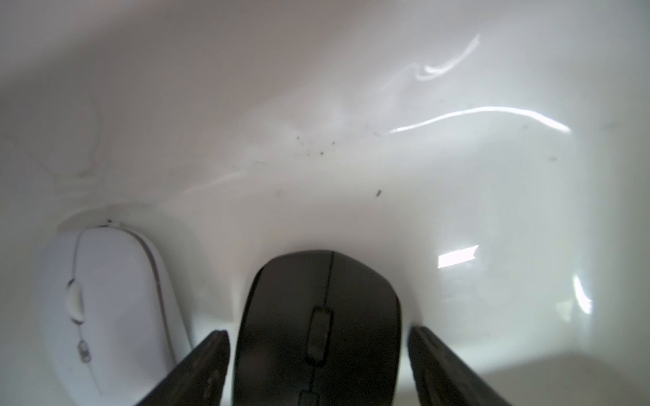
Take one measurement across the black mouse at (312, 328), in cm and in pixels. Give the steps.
Physical span ≈ 5.7 cm
Endpoints: (240, 328), (401, 328)
Apparent span = 401 − 240 = 161 px
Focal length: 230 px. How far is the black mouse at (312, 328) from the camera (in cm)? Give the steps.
Distance from the camera = focal length × physical span ÷ apparent span = 230 × 5.7 ÷ 161 = 8.1 cm
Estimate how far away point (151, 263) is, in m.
0.090
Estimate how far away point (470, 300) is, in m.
0.086
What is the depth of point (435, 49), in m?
0.066
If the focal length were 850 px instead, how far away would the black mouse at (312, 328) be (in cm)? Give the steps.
Distance from the camera = focal length × physical span ÷ apparent span = 850 × 5.7 ÷ 161 = 30.1 cm
